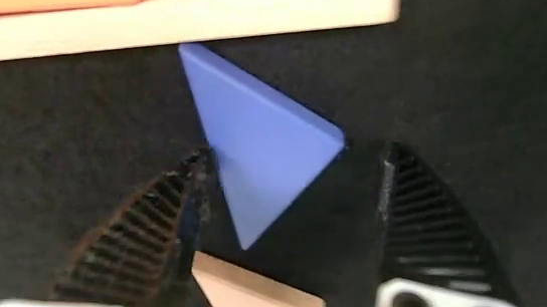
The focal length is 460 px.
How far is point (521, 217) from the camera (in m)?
0.14
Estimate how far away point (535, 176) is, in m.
0.13
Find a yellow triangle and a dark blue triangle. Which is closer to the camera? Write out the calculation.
Yellow triangle: pixel (247, 301), depth ≈ 15.3 cm
Dark blue triangle: pixel (271, 143), depth ≈ 12.6 cm
Comparison: 12.6 < 15.3
Closer: dark blue triangle
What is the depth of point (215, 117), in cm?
12.5
